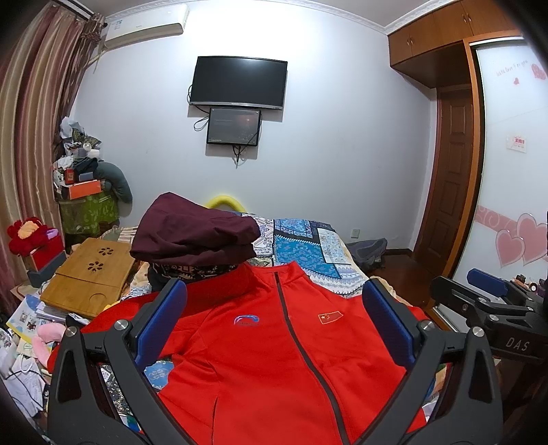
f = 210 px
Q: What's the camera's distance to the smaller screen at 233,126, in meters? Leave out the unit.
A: 1.366
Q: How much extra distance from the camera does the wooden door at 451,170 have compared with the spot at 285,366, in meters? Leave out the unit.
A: 1.159
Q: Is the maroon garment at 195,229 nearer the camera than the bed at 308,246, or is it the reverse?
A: maroon garment
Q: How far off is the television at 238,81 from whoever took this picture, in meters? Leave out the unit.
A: 1.253
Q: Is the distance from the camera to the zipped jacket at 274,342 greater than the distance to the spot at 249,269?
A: no
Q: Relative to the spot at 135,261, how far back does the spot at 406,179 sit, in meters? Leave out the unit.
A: 1.046
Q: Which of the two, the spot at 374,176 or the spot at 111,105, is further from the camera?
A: spot at 374,176
